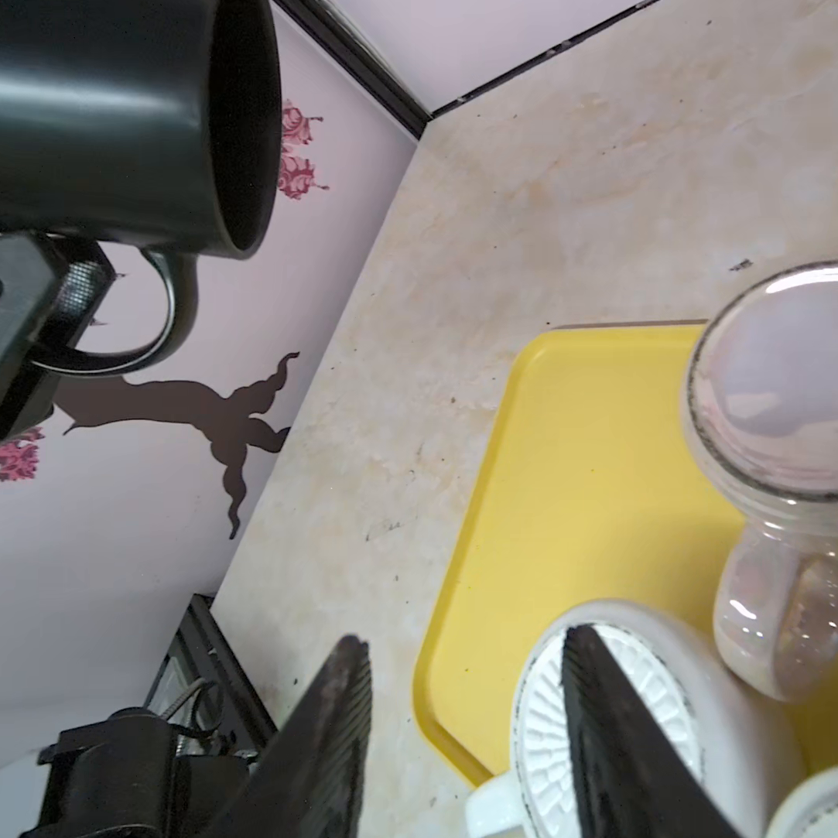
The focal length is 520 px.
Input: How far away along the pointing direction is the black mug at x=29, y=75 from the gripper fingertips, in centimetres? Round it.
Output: ~8 centimetres
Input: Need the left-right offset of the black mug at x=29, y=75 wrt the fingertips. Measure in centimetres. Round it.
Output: left by 10 centimetres
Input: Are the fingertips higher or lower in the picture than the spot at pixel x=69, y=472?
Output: lower
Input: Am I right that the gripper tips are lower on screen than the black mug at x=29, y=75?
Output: yes
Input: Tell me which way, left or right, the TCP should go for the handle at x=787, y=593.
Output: right
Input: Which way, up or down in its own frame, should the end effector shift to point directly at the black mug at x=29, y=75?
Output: up
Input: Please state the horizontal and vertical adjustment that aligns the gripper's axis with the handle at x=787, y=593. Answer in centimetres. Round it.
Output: right by 10 centimetres, down by 4 centimetres
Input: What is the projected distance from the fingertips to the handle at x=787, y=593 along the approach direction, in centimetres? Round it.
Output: ~5 centimetres
